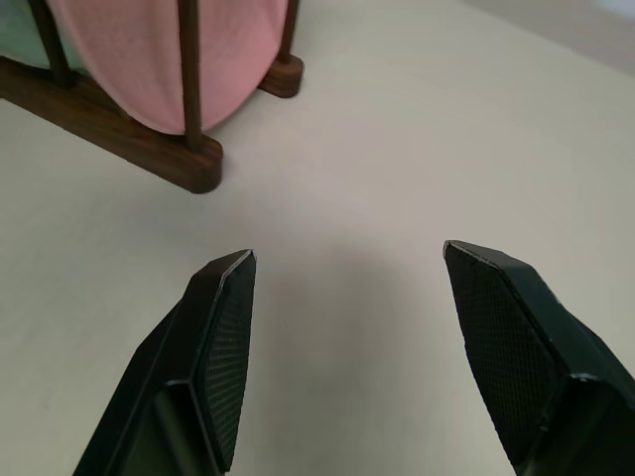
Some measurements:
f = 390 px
1. How far away does point [292, 102] sit from the point where this was shot? A rough figure will do.
0.24m or so.
2. Checking: how far is point [303, 87] from my camera right now? A rough figure will do.
It's 0.26m away.
3. how far away is point [302, 95] from point [292, 102]
A rough figure will do.
I get 0.01m.
4. What's the distance to point [246, 109] from the camera position? A rough figure will do.
It's roughly 0.23m from the lens.
